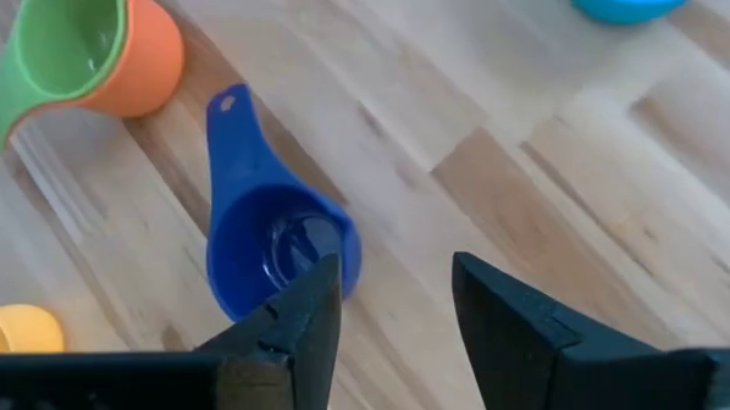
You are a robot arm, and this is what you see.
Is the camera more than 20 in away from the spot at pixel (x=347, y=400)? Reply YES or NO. NO.
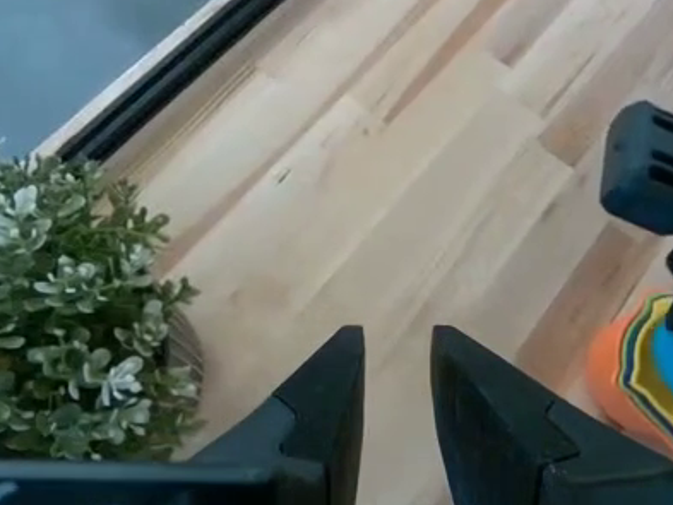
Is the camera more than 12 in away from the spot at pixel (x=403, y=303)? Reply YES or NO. YES.
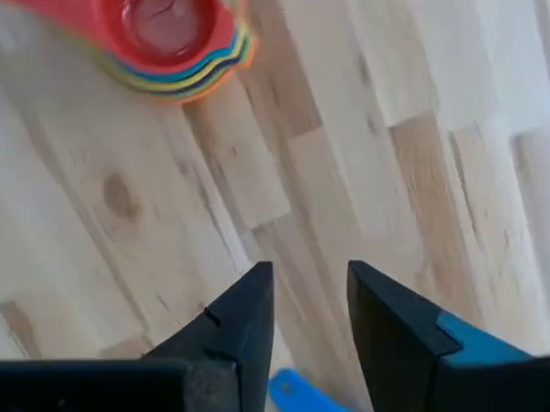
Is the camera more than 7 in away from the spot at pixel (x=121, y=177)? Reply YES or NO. YES.
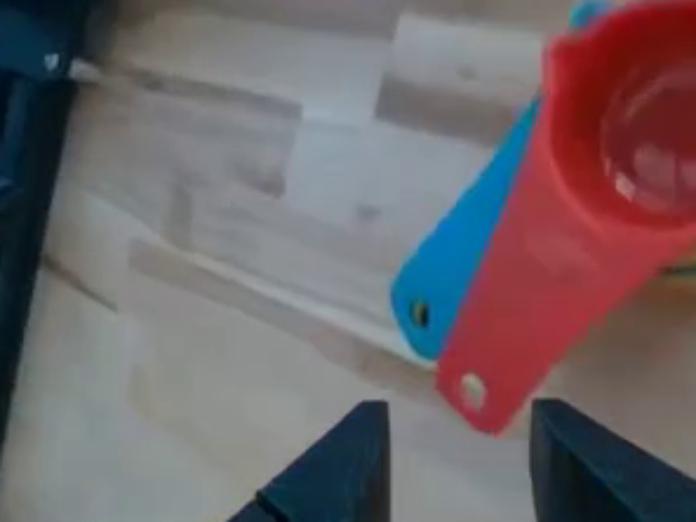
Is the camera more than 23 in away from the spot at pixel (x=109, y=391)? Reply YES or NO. NO.
